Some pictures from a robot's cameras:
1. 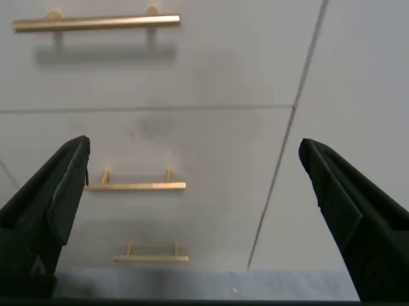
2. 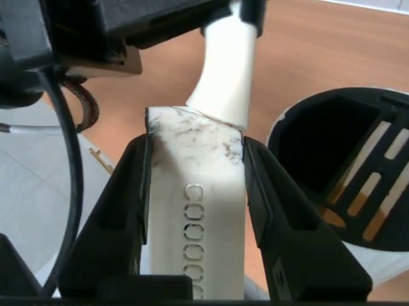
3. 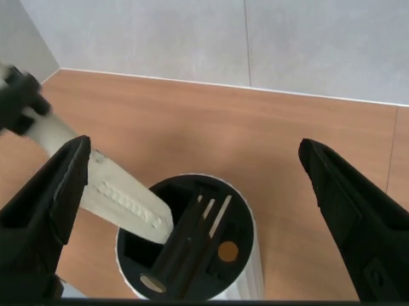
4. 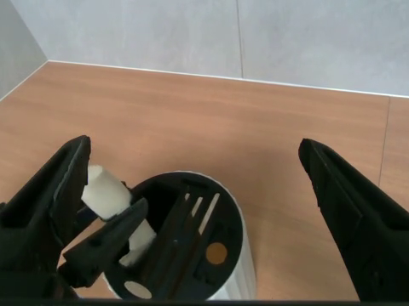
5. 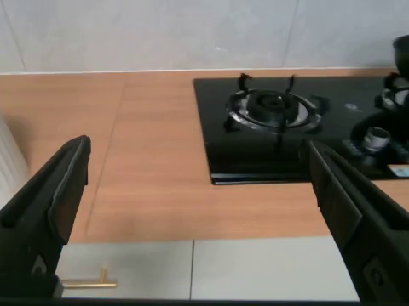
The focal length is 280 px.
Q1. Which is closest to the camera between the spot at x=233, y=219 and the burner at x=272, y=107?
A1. the spot at x=233, y=219

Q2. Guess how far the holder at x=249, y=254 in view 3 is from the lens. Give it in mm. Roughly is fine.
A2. about 272 mm

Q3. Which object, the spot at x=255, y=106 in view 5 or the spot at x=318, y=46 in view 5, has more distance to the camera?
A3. the spot at x=318, y=46 in view 5

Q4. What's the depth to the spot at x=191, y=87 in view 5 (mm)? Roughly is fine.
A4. about 802 mm

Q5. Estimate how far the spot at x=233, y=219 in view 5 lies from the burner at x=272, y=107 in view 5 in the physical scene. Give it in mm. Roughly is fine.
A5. about 338 mm

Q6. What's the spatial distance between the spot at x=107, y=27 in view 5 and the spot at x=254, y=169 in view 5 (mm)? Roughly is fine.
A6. about 590 mm

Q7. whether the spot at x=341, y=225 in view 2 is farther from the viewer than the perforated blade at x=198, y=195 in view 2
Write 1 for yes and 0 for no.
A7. 1

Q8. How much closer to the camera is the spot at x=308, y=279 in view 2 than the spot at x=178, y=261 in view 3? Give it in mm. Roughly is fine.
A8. 204 mm

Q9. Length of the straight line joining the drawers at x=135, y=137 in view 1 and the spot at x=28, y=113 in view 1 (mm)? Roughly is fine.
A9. about 139 mm

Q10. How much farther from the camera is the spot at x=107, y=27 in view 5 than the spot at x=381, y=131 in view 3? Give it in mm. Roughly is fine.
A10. 150 mm

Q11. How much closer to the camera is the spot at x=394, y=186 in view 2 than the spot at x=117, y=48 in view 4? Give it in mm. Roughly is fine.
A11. 626 mm

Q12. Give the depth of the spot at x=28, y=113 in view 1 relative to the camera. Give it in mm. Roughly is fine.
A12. about 329 mm

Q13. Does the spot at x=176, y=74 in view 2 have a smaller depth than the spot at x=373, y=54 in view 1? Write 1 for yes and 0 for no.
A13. 0

